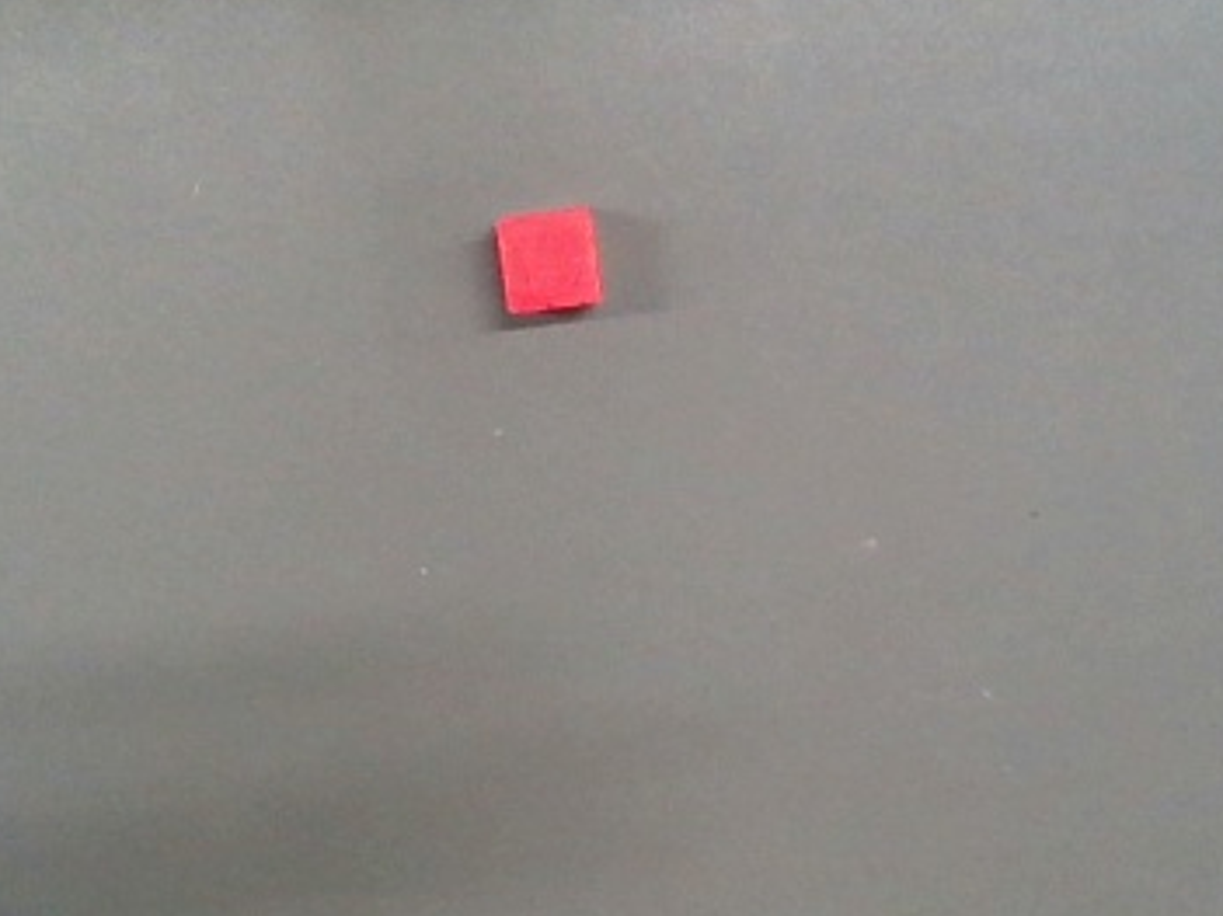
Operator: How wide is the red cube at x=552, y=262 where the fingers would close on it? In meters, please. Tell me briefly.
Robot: About 0.036 m, judging by the image.
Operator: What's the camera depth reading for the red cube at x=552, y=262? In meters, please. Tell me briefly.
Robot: Roughly 0.522 m from the viewpoint.
